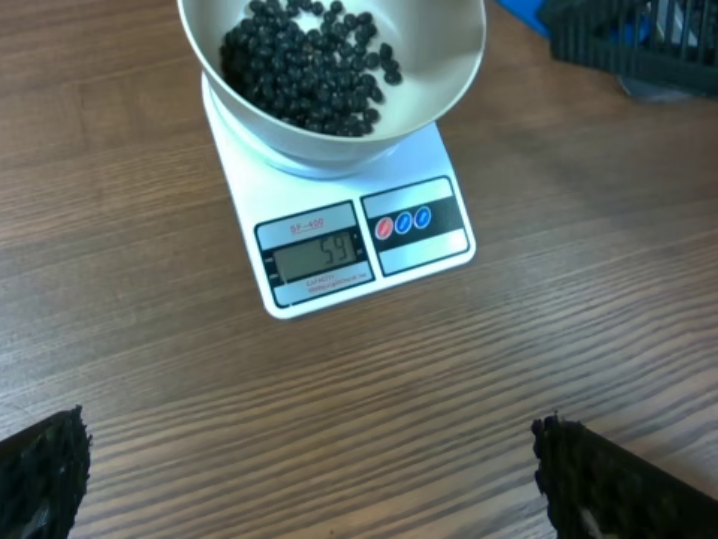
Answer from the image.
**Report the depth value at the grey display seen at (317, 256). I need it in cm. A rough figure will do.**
31 centimetres

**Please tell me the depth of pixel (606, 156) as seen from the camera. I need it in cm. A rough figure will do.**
41 centimetres

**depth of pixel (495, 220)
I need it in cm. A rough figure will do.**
37 centimetres

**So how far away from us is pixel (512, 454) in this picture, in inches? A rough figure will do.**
13 inches

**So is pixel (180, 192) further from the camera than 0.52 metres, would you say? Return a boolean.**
False

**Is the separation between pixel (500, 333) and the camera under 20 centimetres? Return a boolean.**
False

